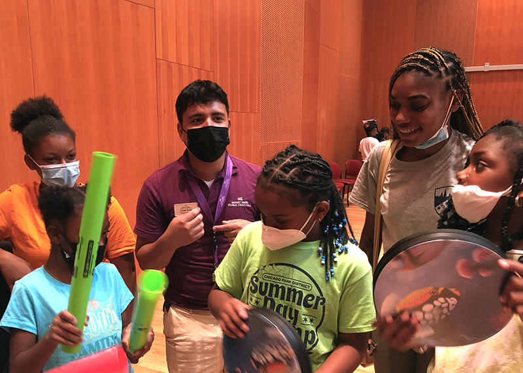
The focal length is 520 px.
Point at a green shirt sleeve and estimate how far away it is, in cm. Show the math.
Location: (357, 301)
Edges: (353, 332), (363, 258)
Size in the image = sqrt((363 - 353)^2 + (332 - 258)^2) = 75 px
Physical size: about 17.3 cm
Depth = focal length * physical size / size in the image = 520 * 17.3 / 75 = 119.9 cm
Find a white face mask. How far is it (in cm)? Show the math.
Location: (475, 201)
Edges: (454, 204), (509, 193)
Size in the image = sqrt((509 - 454)^2 + (204 - 193)^2) = 56 px
Physical size: about 13.4 cm
Depth = focal length * physical size / size in the image = 520 * 13.4 / 56 = 124.4 cm
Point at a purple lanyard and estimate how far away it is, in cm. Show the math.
Location: (219, 201)
Edges: (214, 266), (227, 154)
Size in the image = sqrt((227 - 214)^2 + (266 - 154)^2) = 113 px
Physical size: about 36.6 cm
Depth = focal length * physical size / size in the image = 520 * 36.6 / 113 = 168.4 cm
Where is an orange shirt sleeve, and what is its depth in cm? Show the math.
Location: (119, 232)
Edges: (115, 198), (121, 255)
Size in the image = sqrt((121 - 115)^2 + (255 - 198)^2) = 57 px
Physical size: about 18.7 cm
Depth = focal length * physical size / size in the image = 520 * 18.7 / 57 = 170.6 cm
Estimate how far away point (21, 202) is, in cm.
166.9
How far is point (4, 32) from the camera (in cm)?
223.4
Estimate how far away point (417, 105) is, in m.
1.436
